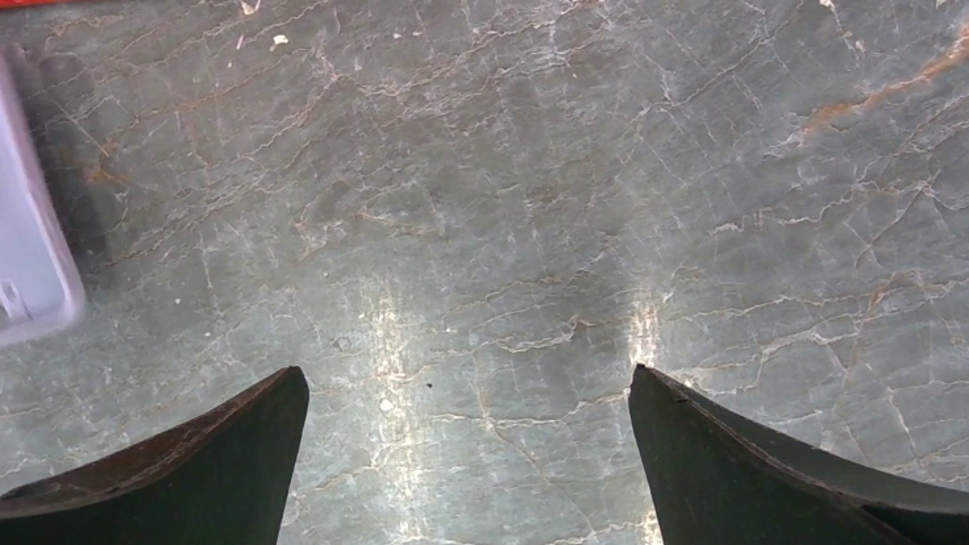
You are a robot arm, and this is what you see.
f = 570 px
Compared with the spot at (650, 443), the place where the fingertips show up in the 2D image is higher.
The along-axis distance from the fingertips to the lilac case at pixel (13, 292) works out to 12.2 centimeters.
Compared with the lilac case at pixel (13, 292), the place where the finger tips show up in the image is lower.
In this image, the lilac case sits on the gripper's left.
